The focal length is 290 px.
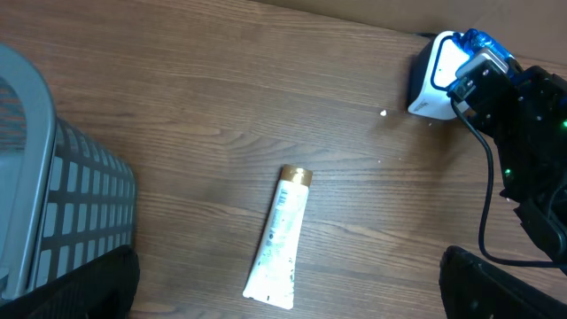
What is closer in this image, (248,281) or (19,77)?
(19,77)

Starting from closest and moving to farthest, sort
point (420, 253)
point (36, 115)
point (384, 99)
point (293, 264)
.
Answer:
point (36, 115) → point (293, 264) → point (420, 253) → point (384, 99)

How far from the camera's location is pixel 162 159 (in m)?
0.472

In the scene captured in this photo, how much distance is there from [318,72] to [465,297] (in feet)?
1.597

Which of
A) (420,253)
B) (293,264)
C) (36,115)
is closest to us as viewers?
(36,115)

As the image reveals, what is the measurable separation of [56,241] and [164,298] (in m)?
0.257

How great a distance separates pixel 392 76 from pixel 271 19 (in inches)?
9.71

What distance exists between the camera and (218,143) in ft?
1.589

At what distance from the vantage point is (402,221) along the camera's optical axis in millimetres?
487

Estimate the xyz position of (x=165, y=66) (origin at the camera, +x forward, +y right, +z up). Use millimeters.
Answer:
(499, -209, 165)

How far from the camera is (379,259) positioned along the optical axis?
1.554 ft

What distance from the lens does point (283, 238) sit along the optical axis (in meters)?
0.432

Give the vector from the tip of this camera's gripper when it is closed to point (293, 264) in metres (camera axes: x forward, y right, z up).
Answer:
(0.346, 0.014, -0.125)

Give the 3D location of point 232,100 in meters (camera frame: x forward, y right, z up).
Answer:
(0.499, -0.091, 0.104)

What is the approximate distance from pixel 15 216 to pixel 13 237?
0.012m

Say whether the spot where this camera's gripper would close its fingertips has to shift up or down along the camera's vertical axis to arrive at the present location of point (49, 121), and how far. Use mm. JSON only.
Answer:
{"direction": "up", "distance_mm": 60}

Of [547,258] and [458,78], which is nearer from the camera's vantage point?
[458,78]

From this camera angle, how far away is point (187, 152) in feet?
1.565

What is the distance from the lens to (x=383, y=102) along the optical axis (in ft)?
1.707

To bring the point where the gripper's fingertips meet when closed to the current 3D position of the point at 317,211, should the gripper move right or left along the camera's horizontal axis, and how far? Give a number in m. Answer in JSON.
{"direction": "right", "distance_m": 0.055}

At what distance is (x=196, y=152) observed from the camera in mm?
478

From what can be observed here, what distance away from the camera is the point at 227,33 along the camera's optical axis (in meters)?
0.519

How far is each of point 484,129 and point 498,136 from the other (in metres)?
0.042

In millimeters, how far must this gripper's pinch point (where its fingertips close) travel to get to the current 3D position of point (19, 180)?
191

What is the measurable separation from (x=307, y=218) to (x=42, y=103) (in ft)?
1.224

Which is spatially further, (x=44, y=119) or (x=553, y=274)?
(x=553, y=274)

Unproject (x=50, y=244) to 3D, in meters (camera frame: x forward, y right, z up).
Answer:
(0.218, -0.180, -0.064)
